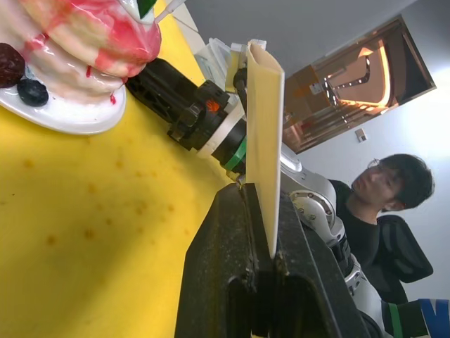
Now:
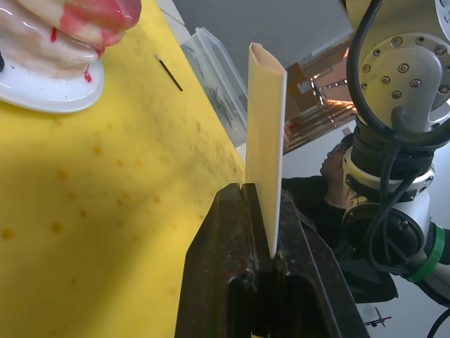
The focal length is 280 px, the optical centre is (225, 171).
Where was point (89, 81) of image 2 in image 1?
[114, 103]
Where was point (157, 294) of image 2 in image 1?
[170, 293]
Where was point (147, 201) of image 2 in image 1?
[162, 209]
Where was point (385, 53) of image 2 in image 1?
moved
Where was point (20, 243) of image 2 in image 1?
[61, 248]
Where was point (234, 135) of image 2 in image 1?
hidden
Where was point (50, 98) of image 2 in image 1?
[83, 122]
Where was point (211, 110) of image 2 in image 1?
hidden
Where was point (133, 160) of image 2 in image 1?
[151, 172]
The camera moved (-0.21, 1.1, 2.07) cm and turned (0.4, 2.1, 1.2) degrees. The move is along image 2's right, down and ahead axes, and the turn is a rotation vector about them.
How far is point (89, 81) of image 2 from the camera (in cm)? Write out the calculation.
In image 1: (114, 103)
Lens distortion: small
Without the rotation = (114, 103) rotated by (-0.4, -2.1, -1.2) degrees = (101, 107)
Parallax in y = 107 - 81 = 26 px
Pixels from centre = 107 - 171 = -64 px
Depth = (focal length * move down - pixels from centre * move ahead) / parallax = (280 * 1.1 - (-64) * 2.07) / 26 = (308 - (-132.48)) / 26 = 440.48 / 26 = 16.9 cm
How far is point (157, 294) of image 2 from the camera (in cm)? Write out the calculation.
In image 1: (170, 293)
Lens distortion: small
Without the rotation = (170, 293) rotated by (-0.4, -2.1, -1.2) degrees = (162, 298)
Parallax in x = 162 - 157 = 5 px, too small to triangulate
Estimated depth ~ 15.8 cm
